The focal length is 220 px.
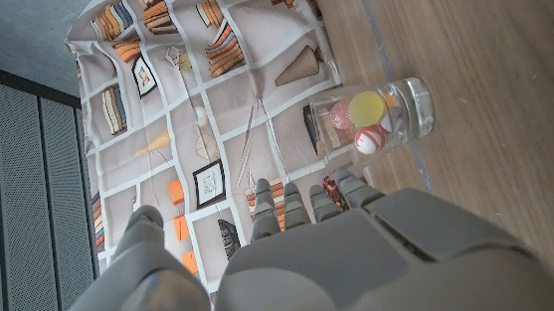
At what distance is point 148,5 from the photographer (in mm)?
776

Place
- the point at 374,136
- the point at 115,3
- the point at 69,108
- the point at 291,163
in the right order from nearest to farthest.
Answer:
the point at 374,136 < the point at 291,163 < the point at 115,3 < the point at 69,108

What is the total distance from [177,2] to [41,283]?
1.343m

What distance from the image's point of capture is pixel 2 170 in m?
0.968

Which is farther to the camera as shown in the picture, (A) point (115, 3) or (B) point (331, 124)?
(A) point (115, 3)

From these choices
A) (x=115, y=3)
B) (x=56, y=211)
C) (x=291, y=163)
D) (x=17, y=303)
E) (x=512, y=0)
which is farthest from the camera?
(x=56, y=211)

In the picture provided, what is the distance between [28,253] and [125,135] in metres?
0.889

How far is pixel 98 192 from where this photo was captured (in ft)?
2.261

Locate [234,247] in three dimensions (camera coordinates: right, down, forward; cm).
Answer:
(-11.5, 22.7, 56.9)

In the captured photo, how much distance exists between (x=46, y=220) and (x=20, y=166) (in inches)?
11.03

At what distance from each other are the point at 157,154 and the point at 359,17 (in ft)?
1.986

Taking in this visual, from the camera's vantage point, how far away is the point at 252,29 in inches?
25.85

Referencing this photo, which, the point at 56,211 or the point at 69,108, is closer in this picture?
the point at 56,211

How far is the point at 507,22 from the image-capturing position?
13.7 centimetres

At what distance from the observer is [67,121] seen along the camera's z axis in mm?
1314

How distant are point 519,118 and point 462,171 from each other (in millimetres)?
72

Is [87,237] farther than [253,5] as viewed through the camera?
Yes

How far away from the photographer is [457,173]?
0.213 meters

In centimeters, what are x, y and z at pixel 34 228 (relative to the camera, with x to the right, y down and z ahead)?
(-122.3, 33.6, 100.7)

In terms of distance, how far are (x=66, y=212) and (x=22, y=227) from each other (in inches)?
7.43

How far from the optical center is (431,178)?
0.263m

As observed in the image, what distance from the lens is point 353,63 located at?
0.441m

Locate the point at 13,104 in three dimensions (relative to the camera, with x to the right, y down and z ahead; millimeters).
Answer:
(-1398, -247, 1087)
